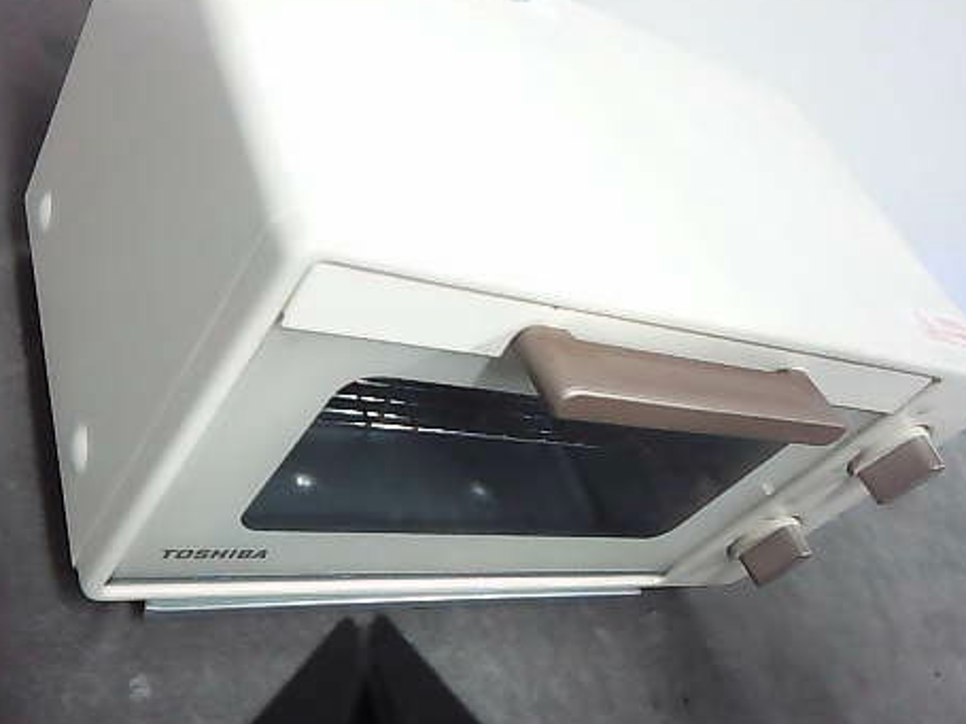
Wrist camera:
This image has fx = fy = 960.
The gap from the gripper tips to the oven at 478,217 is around 17.3 cm.
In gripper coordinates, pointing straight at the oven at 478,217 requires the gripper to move up.
